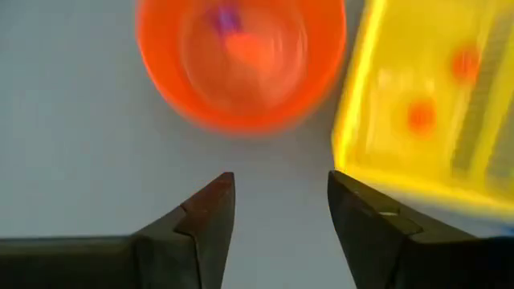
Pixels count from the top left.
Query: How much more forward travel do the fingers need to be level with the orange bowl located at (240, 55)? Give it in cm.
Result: 10 centimetres
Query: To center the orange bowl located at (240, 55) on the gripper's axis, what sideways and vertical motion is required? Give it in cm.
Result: 2 centimetres to the left, 5 centimetres up
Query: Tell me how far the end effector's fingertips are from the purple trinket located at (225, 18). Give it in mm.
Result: 135 millimetres
